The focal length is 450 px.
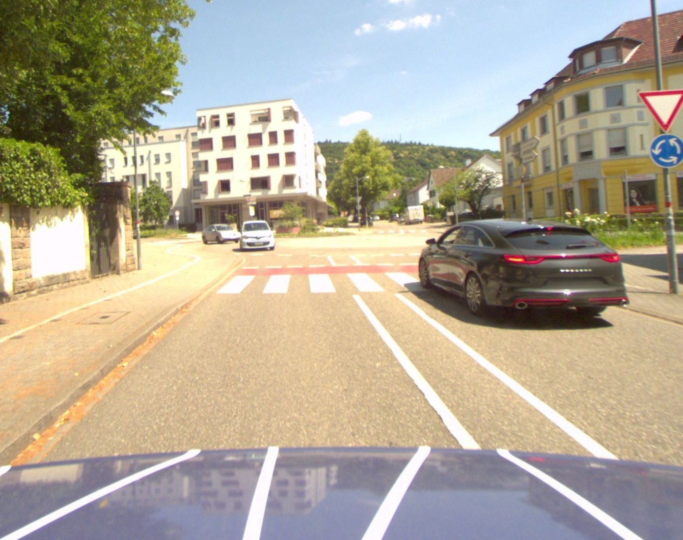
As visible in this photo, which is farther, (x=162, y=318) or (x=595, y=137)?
(x=595, y=137)

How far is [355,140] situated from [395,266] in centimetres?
4808

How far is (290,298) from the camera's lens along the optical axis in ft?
30.8

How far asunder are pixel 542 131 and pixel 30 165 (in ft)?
143

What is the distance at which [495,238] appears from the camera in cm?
684

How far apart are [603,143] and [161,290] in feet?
114

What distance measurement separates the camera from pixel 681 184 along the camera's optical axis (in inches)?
1521

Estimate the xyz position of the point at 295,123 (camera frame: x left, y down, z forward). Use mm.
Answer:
(6292, -18958, 56082)

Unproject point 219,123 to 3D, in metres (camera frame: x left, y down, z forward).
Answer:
(18.14, -21.15, 61.29)

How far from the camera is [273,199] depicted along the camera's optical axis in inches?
2183

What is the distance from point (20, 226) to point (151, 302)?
303cm

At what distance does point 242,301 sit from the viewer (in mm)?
9076

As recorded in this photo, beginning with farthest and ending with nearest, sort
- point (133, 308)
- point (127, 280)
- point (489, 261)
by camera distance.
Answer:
point (127, 280) → point (133, 308) → point (489, 261)

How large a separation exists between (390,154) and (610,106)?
26.1 metres

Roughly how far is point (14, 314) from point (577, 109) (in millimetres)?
38949

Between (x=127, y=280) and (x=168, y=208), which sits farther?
(x=168, y=208)

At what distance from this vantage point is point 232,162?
185ft

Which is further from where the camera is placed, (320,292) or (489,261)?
(320,292)

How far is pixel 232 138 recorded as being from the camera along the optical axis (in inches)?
2206

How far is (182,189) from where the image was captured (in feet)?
209

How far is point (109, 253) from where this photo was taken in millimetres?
12460

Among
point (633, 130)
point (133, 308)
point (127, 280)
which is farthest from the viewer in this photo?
point (633, 130)

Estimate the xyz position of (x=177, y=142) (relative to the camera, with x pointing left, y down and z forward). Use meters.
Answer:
(25.18, -19.17, 63.00)
